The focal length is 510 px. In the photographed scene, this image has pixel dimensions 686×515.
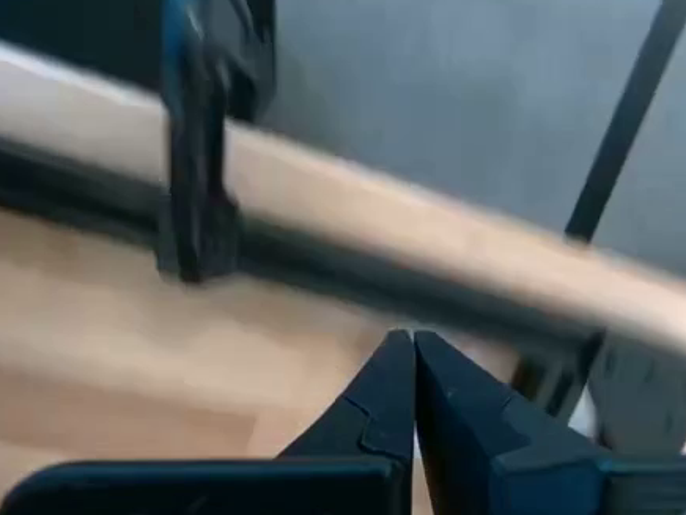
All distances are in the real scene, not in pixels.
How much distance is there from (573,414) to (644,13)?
3.673 ft

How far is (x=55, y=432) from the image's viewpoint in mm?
209

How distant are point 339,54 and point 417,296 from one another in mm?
887

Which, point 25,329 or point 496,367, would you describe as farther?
point 496,367

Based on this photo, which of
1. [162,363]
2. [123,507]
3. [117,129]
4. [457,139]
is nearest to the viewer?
[123,507]

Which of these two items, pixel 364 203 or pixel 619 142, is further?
pixel 619 142

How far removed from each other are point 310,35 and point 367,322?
0.877 meters

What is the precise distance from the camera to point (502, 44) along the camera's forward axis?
3.280ft

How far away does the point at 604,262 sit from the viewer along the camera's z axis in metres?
0.212

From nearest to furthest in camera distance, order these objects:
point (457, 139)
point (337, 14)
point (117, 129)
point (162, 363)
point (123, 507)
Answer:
point (123, 507) < point (117, 129) < point (162, 363) < point (337, 14) < point (457, 139)

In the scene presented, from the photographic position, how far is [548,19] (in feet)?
3.270

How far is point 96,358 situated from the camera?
0.666 ft

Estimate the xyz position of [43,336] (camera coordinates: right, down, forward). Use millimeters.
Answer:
(-114, 30, 199)

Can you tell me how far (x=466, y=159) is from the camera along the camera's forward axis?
41.36 inches

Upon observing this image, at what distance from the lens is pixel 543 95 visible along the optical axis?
40.73 inches

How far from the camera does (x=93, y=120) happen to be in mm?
178

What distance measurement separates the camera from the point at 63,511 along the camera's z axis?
0.119 feet

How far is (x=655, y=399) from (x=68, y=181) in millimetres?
233

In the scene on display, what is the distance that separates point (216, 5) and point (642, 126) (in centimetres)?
117.6

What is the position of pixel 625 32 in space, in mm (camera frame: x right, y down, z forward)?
(584, -465, 1020)

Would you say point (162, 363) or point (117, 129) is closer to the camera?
point (117, 129)

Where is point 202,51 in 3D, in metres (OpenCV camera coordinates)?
(-0.035, -0.052, 0.131)

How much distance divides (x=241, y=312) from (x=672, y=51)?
1206mm
